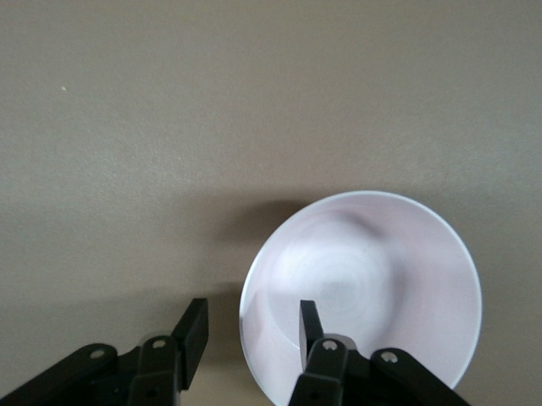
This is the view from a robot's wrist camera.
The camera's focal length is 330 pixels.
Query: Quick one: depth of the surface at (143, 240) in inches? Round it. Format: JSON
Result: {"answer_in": 7}
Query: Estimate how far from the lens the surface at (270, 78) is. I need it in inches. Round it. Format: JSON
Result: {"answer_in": 7}
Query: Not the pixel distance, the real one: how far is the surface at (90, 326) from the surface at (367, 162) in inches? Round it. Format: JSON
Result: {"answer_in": 7}
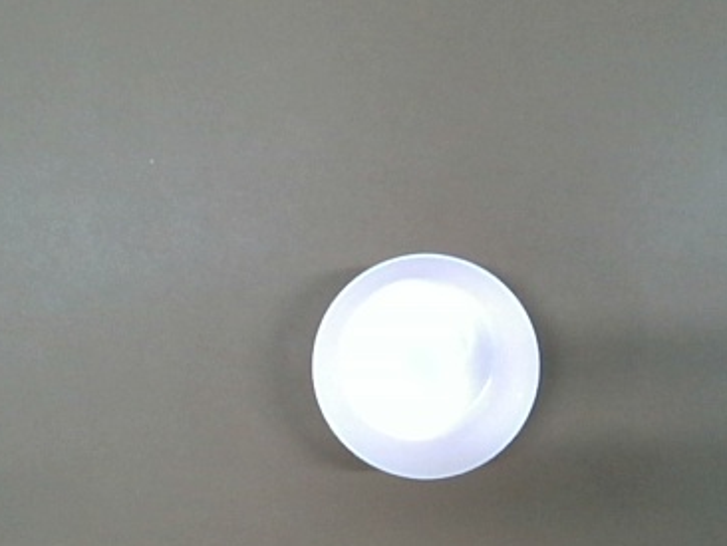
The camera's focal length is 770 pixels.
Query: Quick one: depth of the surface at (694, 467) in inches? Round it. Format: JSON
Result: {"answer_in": 18}
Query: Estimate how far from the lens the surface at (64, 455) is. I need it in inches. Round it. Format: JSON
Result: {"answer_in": 17}
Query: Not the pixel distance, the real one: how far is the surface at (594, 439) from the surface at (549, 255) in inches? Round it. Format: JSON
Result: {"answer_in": 4}
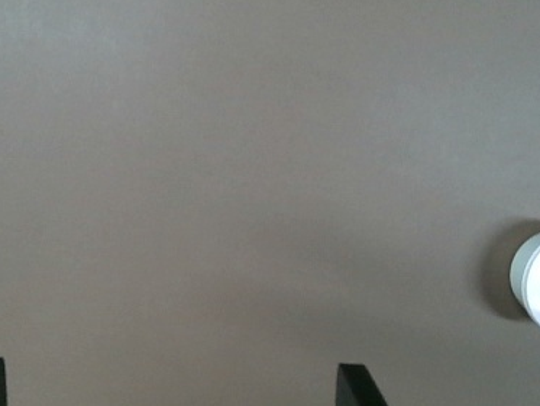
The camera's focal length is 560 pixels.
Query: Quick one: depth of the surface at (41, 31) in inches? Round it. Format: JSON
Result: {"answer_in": 22}
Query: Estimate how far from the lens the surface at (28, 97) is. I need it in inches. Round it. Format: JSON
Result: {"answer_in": 23}
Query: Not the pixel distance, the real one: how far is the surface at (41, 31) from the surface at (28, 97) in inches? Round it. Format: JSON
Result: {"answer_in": 3}
